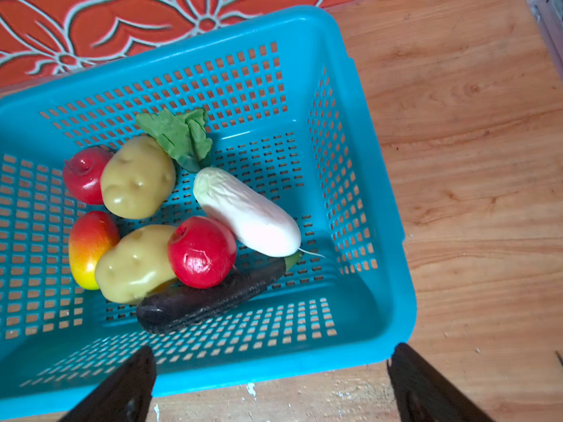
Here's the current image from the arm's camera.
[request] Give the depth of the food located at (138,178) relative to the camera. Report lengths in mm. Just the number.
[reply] 258
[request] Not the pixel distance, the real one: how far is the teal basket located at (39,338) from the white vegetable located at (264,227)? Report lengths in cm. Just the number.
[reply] 24.1
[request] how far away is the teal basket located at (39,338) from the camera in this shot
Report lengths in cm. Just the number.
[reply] 24.1
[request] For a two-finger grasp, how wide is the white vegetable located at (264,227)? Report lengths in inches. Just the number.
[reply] 1.7
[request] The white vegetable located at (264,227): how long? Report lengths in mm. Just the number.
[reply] 125
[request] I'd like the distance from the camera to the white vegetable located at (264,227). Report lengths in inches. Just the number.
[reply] 9.1
